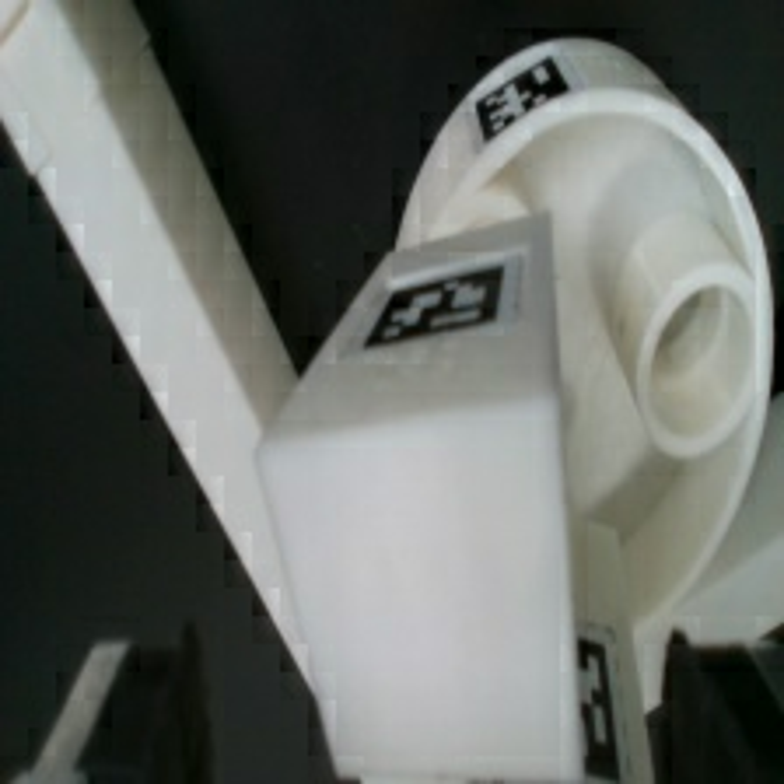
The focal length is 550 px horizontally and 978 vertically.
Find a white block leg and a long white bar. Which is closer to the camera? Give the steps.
White block leg: pixel (421, 526), depth ≈ 6.4 cm
Long white bar: pixel (124, 281), depth ≈ 13.3 cm
Compare the depths: 6.4 < 13.3
Closer: white block leg
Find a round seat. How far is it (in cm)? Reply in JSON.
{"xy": [649, 334], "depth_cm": 13.9}
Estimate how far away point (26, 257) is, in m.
0.163
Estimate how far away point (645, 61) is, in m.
0.150
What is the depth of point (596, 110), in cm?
12.4
